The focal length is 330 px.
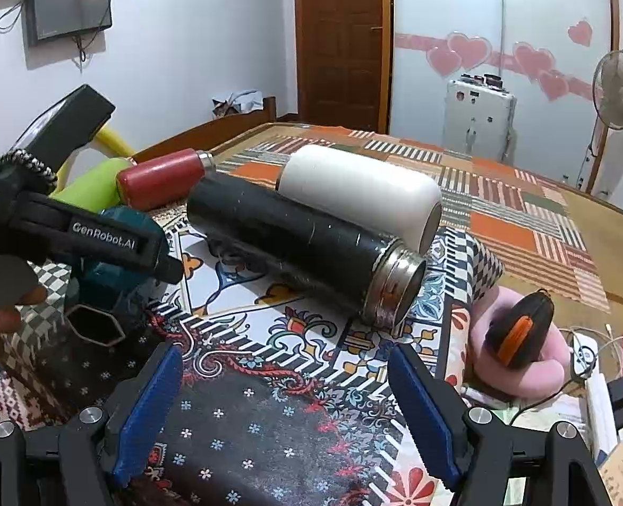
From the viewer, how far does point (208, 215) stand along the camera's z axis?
0.889ft

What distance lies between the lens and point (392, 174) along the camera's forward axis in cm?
25.0

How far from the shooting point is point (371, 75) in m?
2.40

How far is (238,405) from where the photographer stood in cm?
17.2

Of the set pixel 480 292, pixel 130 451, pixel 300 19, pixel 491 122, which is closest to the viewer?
pixel 130 451

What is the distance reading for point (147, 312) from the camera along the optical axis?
9.00 inches

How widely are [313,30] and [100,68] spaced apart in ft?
6.27

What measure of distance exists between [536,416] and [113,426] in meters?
0.46

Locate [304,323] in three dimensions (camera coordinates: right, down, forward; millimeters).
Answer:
(-5, 50, 231)

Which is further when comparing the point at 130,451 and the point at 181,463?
the point at 181,463

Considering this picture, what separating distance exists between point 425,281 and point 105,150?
1.56 metres

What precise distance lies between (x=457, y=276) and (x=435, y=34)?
2.00 metres

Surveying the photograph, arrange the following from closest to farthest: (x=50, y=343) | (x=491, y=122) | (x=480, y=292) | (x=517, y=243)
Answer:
(x=50, y=343), (x=480, y=292), (x=517, y=243), (x=491, y=122)

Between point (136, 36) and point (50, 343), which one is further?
point (136, 36)

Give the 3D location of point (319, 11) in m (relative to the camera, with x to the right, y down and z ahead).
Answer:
(0.116, -2.036, 2.233)

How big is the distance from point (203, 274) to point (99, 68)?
4.793 ft

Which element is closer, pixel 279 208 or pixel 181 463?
pixel 181 463

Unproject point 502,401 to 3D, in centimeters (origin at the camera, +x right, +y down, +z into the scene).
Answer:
(25.2, 18.7, 34.3)

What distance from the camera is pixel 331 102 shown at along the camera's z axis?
267.8 centimetres

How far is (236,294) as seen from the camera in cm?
25.1

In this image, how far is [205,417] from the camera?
0.535 ft

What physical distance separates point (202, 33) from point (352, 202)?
78.93 inches

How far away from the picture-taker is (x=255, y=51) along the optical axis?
2156 mm
